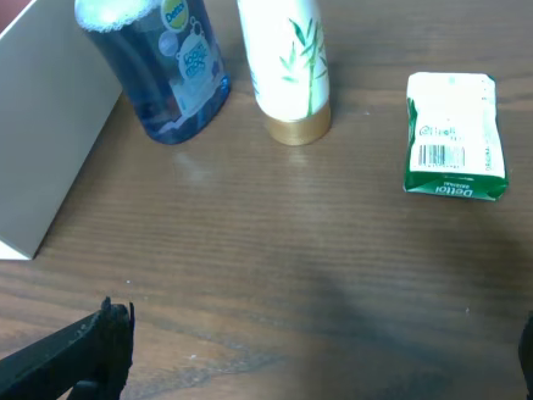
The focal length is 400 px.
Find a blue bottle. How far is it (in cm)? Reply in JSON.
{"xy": [142, 18], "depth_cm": 21.5}
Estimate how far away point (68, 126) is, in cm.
26.0
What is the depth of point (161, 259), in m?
0.23
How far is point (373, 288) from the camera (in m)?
0.21
